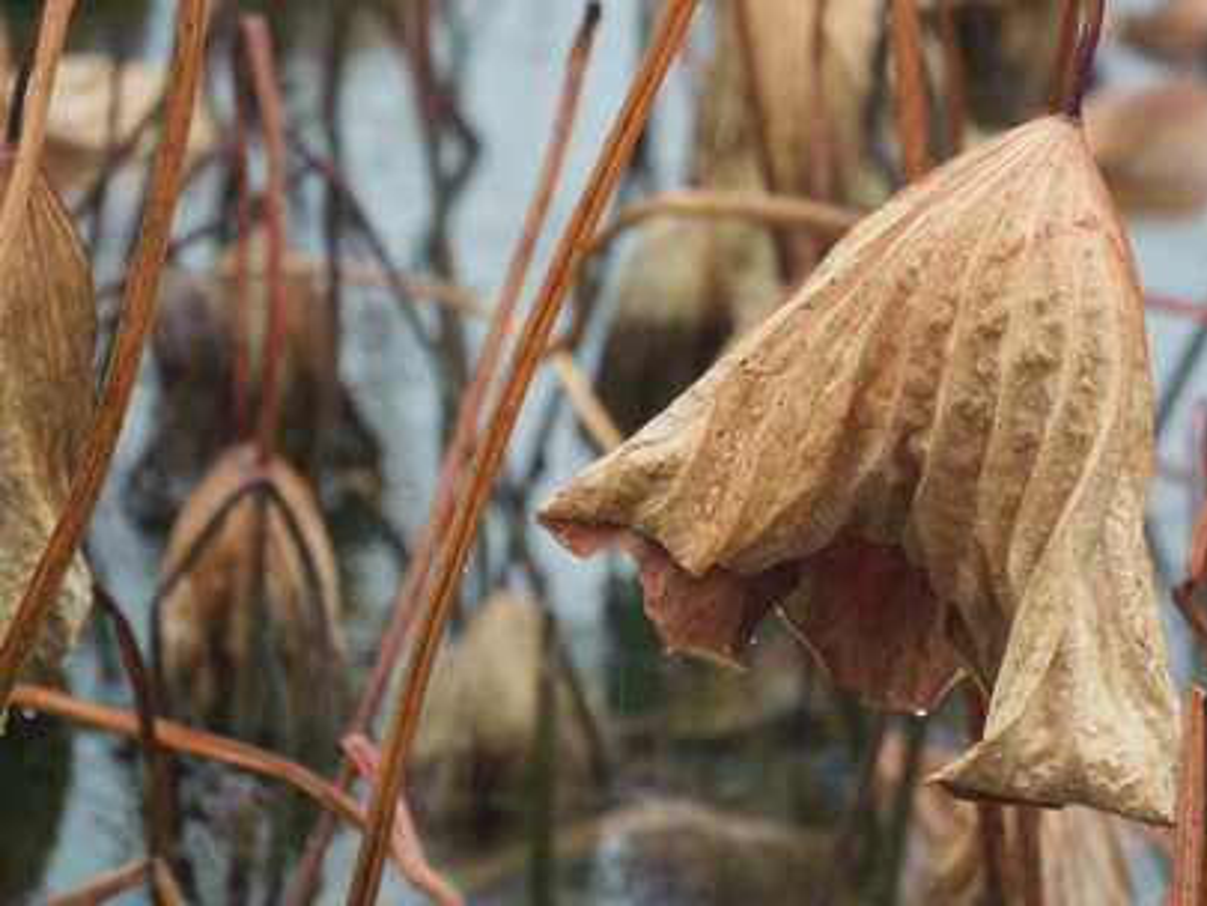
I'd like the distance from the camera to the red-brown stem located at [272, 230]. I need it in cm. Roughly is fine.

The red-brown stem located at [272, 230] sits about 247 cm away.

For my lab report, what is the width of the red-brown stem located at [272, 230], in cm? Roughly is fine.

1 cm, roughly.

